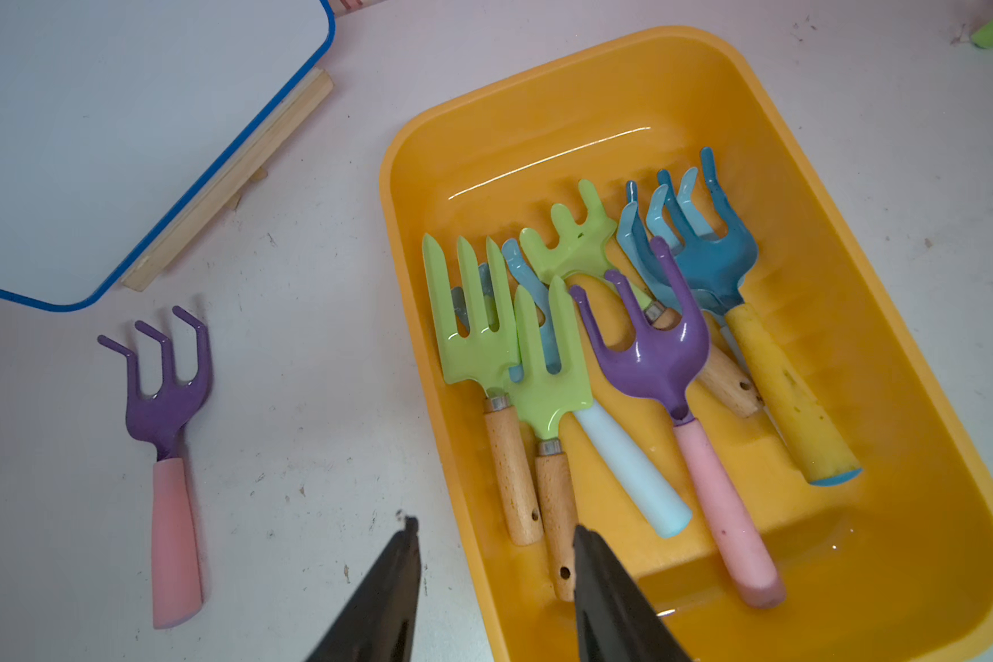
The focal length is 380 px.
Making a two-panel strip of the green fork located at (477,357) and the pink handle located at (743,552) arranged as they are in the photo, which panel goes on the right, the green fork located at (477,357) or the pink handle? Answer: the pink handle
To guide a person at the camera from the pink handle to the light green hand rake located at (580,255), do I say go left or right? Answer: left
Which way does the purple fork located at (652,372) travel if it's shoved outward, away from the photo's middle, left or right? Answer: right
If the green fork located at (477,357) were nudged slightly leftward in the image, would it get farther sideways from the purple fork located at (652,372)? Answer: yes
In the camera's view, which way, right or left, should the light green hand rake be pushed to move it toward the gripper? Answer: left
